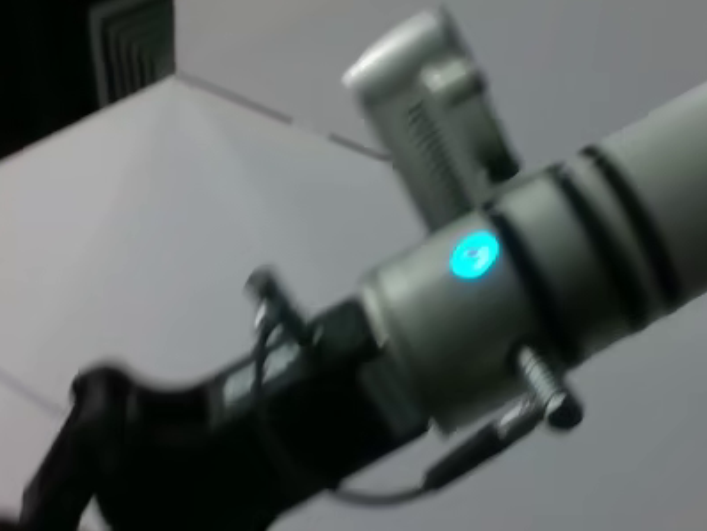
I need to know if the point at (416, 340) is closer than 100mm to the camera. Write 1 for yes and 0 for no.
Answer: 0
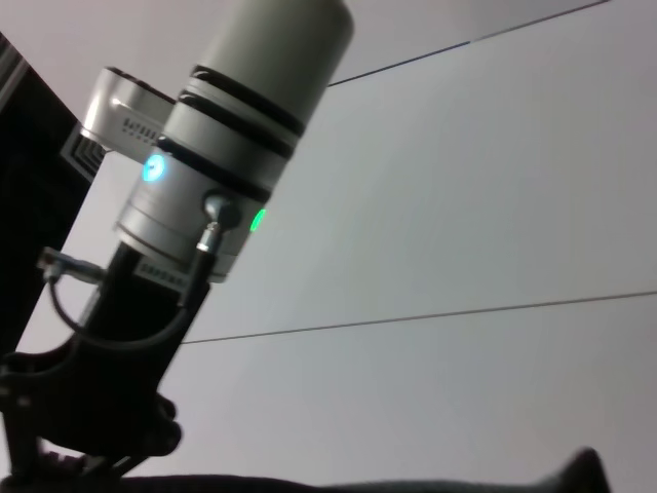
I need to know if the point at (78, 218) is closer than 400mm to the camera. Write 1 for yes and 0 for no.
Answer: 0
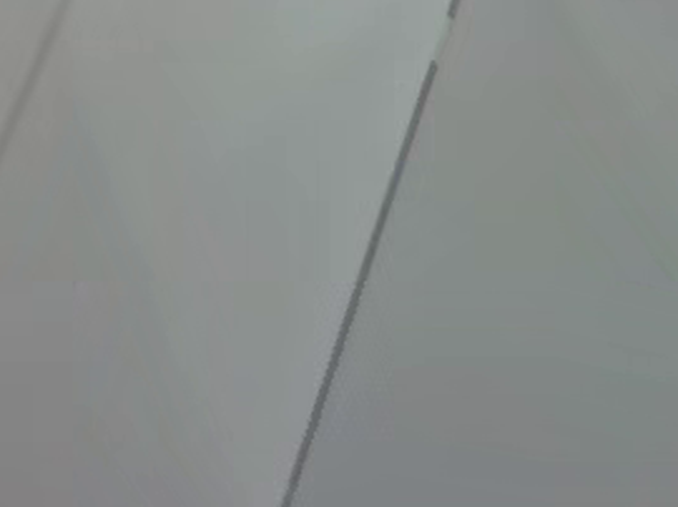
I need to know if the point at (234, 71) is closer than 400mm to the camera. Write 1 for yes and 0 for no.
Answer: 0
